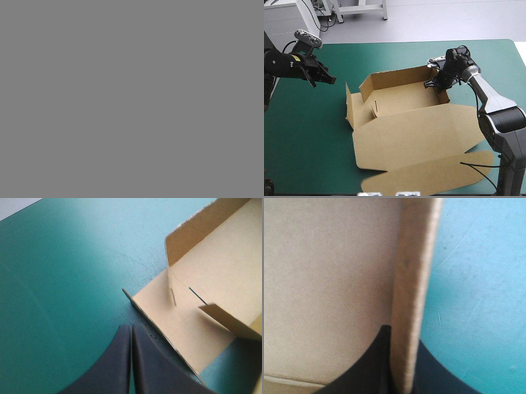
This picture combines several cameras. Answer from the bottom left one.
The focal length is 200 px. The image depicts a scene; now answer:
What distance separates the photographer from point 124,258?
44.3 cm

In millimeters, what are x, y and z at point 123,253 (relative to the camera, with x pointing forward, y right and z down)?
(446, -13, -70)

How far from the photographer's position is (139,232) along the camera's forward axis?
0.457 metres

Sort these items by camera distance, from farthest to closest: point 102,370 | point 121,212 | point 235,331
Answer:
point 121,212 → point 235,331 → point 102,370

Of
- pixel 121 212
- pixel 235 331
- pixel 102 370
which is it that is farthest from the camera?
pixel 121 212

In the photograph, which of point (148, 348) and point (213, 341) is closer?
point (148, 348)

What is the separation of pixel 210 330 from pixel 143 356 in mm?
327

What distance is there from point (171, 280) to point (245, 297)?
138 mm

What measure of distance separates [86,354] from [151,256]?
0.239m

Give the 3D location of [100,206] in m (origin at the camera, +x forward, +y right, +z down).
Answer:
(0.493, -0.069, -0.192)

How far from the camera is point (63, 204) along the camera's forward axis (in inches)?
20.09

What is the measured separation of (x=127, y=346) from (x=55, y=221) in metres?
0.482

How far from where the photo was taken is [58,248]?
47.2 centimetres

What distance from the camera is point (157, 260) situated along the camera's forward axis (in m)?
0.432

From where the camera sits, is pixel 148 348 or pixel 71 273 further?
pixel 71 273

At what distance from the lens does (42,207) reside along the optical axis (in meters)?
0.515

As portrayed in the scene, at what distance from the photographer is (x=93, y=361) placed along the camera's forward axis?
0.388m

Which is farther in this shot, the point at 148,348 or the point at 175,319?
the point at 175,319

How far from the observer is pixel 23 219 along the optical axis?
0.512 metres

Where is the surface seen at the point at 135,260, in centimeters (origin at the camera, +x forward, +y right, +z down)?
(43.8, 1.3, -5.4)

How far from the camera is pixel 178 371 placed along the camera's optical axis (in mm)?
71

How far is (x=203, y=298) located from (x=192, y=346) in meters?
0.094

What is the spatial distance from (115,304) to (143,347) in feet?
1.076
